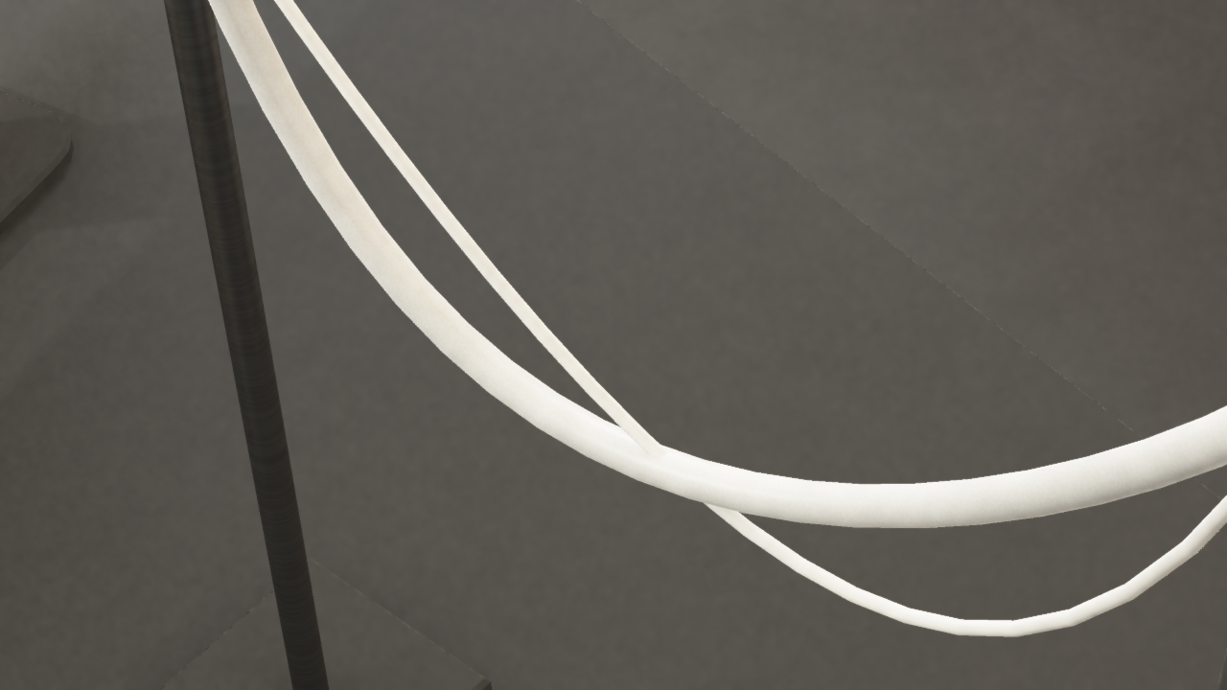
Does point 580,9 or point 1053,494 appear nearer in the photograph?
point 1053,494

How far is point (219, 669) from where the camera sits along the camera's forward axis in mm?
1017

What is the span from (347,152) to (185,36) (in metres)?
0.462

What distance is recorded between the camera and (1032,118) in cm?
219.4

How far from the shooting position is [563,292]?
1166 millimetres

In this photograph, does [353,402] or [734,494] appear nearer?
[734,494]

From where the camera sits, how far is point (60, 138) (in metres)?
1.225

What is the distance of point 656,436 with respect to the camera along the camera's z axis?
111.0cm

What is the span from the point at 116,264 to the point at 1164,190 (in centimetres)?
115.2

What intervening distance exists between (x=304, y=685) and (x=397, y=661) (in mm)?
40

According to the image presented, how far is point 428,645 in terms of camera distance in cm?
102.3

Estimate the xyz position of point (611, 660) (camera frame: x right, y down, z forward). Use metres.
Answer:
(-0.001, 0.119, 1.034)

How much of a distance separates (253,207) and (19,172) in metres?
0.105

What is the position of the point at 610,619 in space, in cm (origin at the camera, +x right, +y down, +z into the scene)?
(-0.1, 10.5, 104.8)

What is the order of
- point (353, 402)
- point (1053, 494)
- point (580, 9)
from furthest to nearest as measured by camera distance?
1. point (580, 9)
2. point (353, 402)
3. point (1053, 494)

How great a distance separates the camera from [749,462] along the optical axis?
109.9 centimetres

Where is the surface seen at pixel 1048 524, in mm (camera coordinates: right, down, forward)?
(171, 71, 1074)

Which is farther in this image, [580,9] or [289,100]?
[580,9]

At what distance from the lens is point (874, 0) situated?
7.538 feet

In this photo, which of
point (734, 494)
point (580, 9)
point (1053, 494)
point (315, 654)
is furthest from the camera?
point (580, 9)

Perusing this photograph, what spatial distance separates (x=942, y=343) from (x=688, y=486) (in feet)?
1.403

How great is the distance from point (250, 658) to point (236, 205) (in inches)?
10.17

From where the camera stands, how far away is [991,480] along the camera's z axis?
647 millimetres
